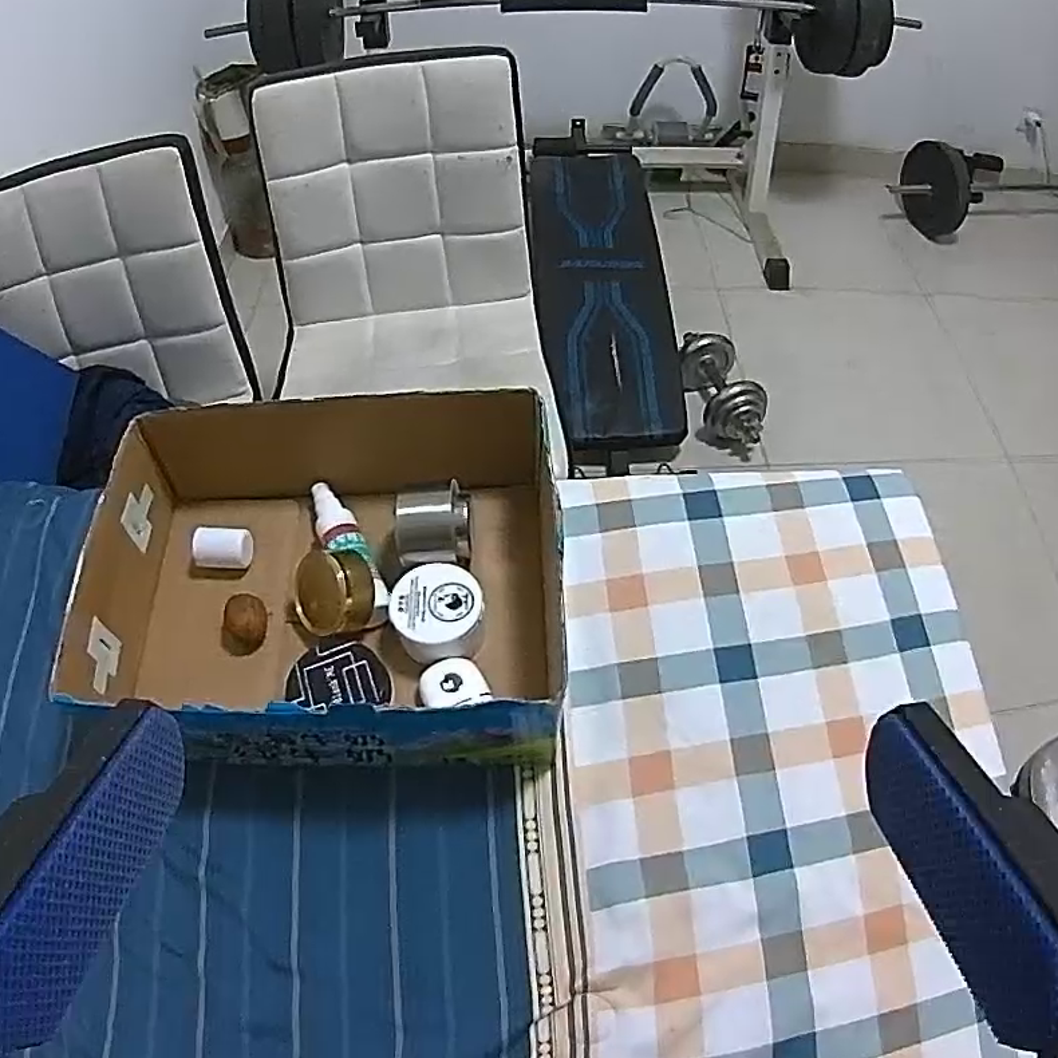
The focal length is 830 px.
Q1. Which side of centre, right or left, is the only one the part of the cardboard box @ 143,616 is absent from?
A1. right

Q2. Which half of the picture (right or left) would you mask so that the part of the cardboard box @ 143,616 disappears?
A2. left

